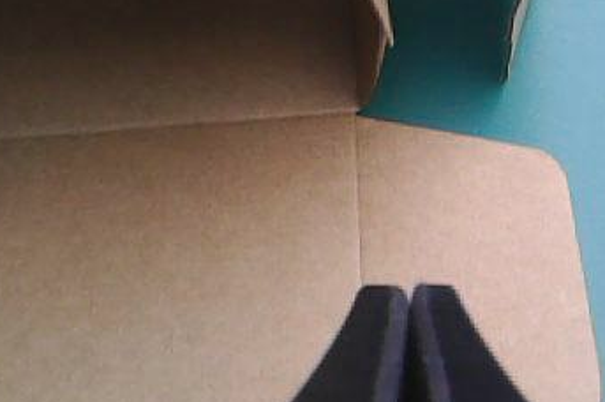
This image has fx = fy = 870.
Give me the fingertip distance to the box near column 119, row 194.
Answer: Around 31 cm.
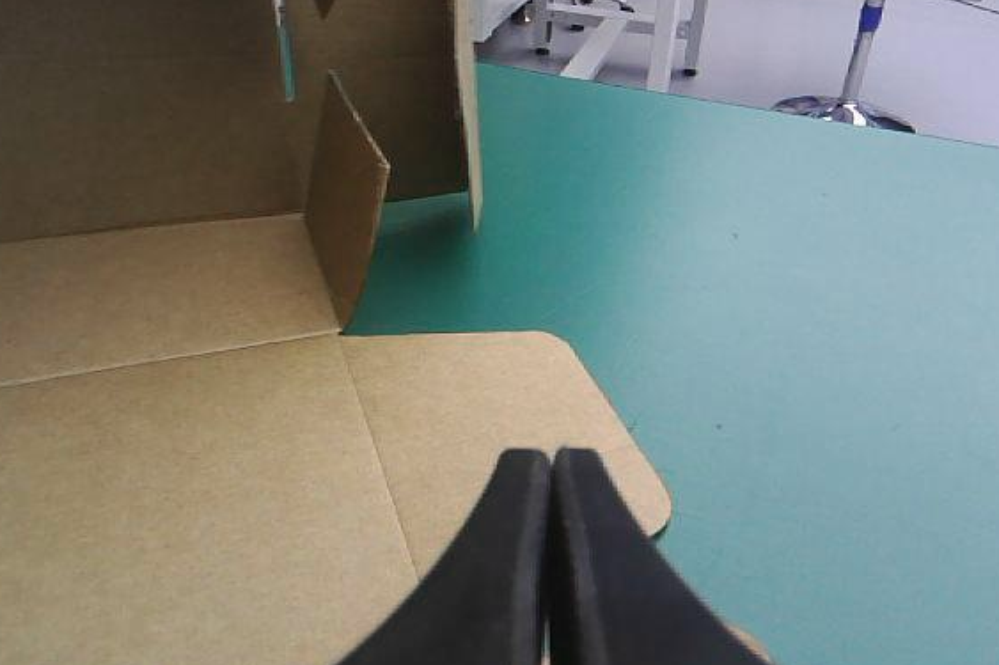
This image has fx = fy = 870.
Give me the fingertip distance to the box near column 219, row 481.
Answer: Around 22 cm.
